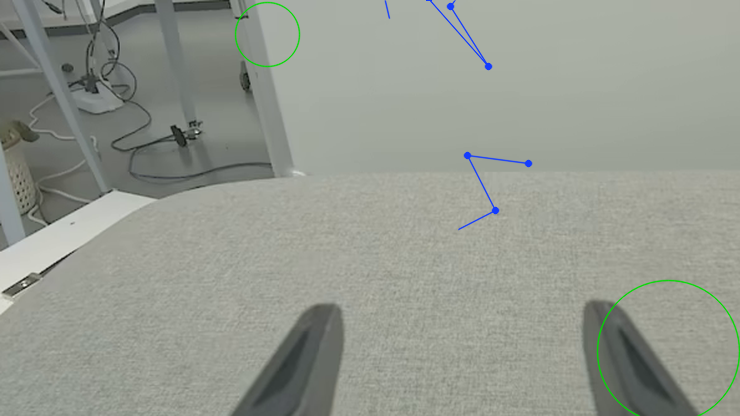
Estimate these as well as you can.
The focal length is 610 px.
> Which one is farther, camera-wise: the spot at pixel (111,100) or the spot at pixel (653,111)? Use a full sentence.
Of the spot at pixel (111,100) and the spot at pixel (653,111), the camera is farther from the spot at pixel (111,100).
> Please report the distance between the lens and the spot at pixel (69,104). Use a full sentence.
The camera is separated from the spot at pixel (69,104) by 1.358 m.
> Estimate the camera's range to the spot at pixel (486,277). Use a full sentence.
The z-distance from the camera to the spot at pixel (486,277) is 0.312 m.
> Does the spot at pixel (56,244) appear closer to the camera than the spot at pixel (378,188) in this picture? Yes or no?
No
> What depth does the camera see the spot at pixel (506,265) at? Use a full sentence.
The camera sees the spot at pixel (506,265) at a depth of 0.320 m.
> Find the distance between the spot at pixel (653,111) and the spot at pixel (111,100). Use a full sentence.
The direct distance between the spot at pixel (653,111) and the spot at pixel (111,100) works out to 1.777 m.
